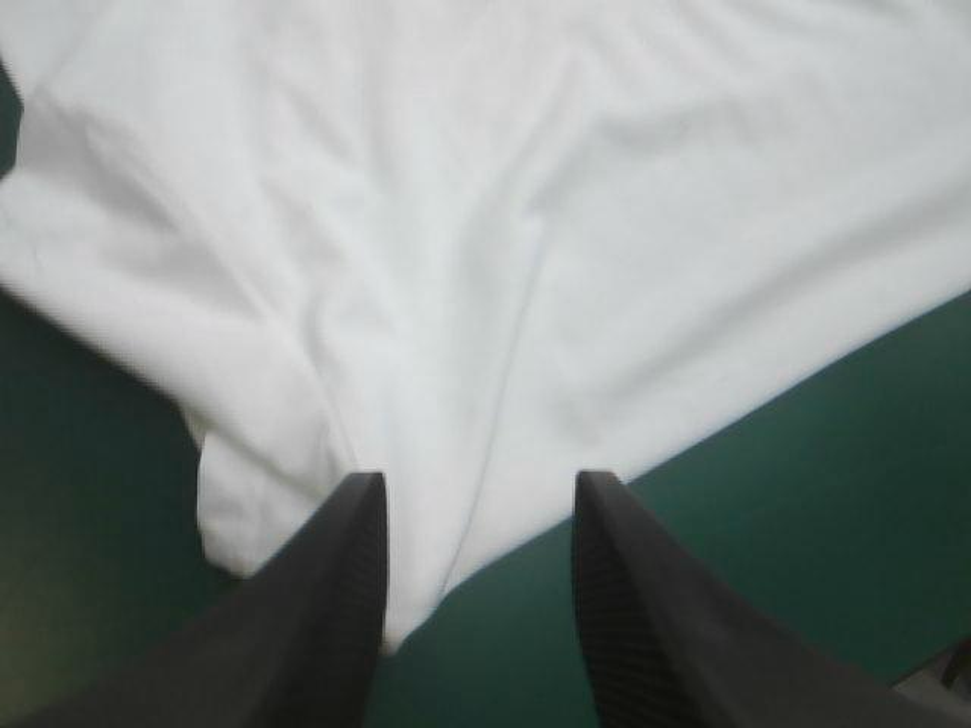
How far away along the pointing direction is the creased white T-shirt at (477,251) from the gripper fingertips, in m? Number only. 0.204
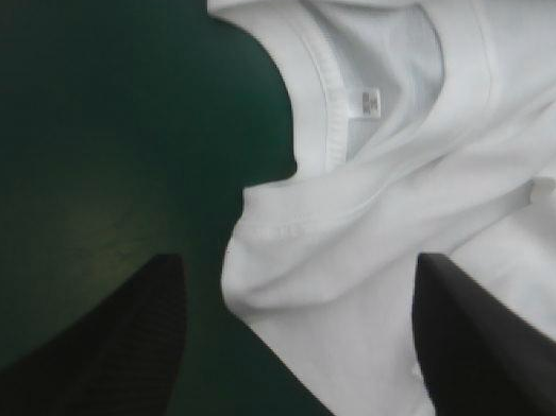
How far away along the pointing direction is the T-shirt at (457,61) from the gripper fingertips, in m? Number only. 0.143
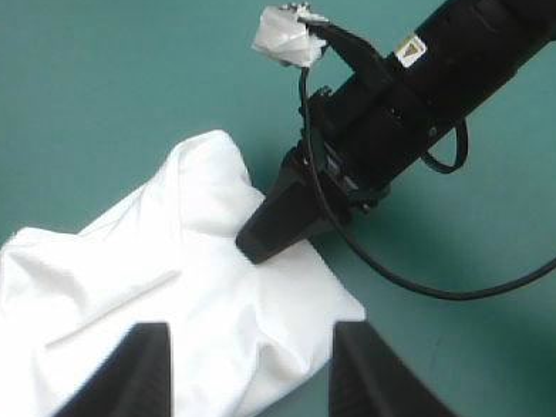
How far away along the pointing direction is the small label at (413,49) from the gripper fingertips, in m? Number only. 0.264
